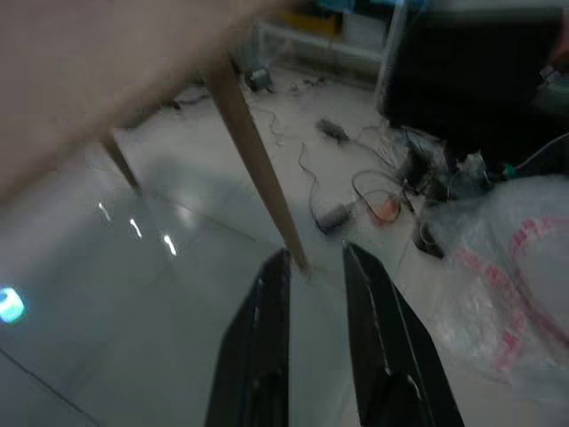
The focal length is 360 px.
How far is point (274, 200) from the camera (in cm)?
70.3
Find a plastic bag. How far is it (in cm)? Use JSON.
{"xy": [500, 316], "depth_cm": 83.2}
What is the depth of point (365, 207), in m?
1.118
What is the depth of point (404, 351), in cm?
6.9
